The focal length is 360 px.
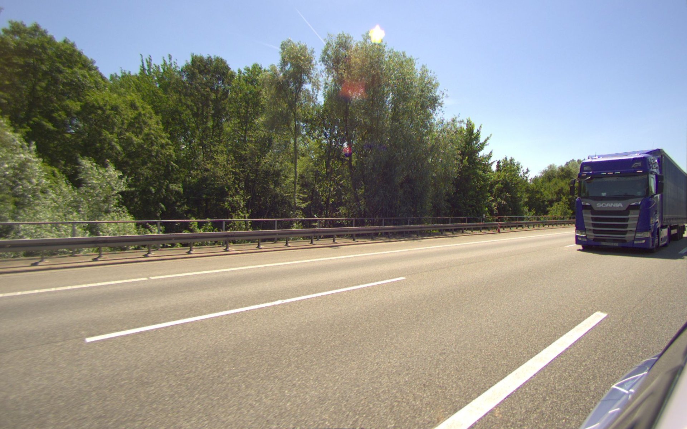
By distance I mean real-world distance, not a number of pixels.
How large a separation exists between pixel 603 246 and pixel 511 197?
24.4 meters

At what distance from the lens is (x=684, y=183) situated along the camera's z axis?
19.6 m

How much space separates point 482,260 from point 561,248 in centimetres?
564

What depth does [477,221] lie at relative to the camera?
30483 mm

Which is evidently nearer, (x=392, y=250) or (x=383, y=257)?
(x=383, y=257)

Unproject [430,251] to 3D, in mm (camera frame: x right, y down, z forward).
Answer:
(3398, 1478, 13235)

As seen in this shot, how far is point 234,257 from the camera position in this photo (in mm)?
11615

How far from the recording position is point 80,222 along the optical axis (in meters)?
11.1

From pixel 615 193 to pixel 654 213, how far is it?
1.37m

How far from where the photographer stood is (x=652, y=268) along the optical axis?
909 cm

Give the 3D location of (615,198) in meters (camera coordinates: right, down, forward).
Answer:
(10.60, -0.44, 13.59)

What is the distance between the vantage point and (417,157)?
1010 inches

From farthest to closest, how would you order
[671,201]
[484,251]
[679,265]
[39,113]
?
[39,113] → [671,201] → [484,251] → [679,265]

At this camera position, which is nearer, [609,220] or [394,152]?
[609,220]

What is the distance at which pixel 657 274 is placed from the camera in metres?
8.24

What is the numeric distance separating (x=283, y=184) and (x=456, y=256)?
96.2ft

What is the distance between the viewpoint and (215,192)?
3203 cm

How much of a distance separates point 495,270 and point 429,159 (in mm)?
19569

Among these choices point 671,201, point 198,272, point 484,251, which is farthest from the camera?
point 671,201

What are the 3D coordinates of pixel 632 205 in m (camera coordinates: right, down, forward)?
(10.97, -0.19, 13.29)

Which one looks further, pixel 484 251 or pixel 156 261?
pixel 484 251

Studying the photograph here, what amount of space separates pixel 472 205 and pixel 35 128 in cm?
3300

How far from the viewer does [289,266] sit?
9753 mm
